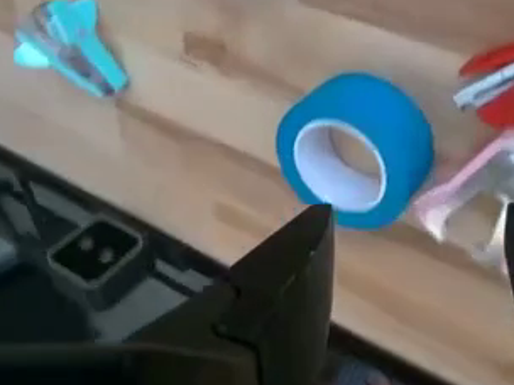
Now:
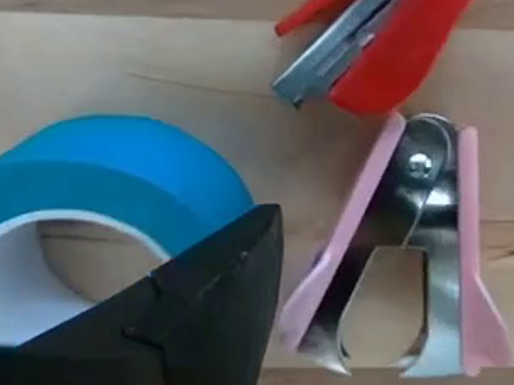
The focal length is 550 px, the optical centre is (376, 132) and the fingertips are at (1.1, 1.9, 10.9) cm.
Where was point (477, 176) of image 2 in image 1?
out of view
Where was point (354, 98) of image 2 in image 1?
[489, 117]
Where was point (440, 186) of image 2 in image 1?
out of view
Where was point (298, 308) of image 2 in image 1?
[430, 200]
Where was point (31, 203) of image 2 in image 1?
[328, 116]
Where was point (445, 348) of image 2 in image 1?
[491, 250]
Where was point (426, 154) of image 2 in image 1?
out of view
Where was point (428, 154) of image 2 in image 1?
out of view
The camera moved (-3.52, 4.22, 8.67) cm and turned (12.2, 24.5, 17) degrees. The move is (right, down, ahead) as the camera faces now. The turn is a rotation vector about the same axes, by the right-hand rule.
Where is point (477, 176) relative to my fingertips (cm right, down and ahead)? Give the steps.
Same point in image 1: out of view, so can't triangulate
Depth by eye ≈ 11.5 cm
Right of the camera = (x - centre x) * depth / focal length = (477 - 376) * 11.5 / 550 = 2.1 cm
Down from the camera = (y - centre y) * depth / focal length = (176 - 132) * 11.5 / 550 = 0.9 cm
From the fingertips = (right, down, depth) - fingertips = (2.1, 0.9, 11.5) - (1.1, 1.9, 10.9) = (1.0, -1.0, 0.6) cm
Would closing now pinch that exact spot? maybe
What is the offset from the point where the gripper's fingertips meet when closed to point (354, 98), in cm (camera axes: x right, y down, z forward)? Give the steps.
Same point in image 1: (489, 117)
Lens distortion: small
With the camera's turn undone = (489, 117) rotated by (-12.2, -24.5, -17) degrees = (261, 238)
Disparity in y = 238 - 98 = 140 px
Pixels from centre = 238 - 132 = 106 px
Depth = (focal length * move down - pixels from centre * move ahead) / disparity = (550 * 4.22 - 106 * 8.67) / 140 = (2321 - 919.02) / 140 = 1401.98 / 140 = 10.0 cm
Right of the camera = (x - centre x) * depth / focal length = (354 - 376) * 10.0 / 550 = -0.4 cm
Down from the camera = (y - centre y) * depth / focal length = (98 - 132) * 10.0 / 550 = -0.6 cm
From the fingertips = (right, down, depth) - fingertips = (-0.4, -0.6, 10.0) - (1.1, 1.9, 10.9) = (-1.5, -2.5, -0.9) cm
Would closing now pinch that exact spot? no
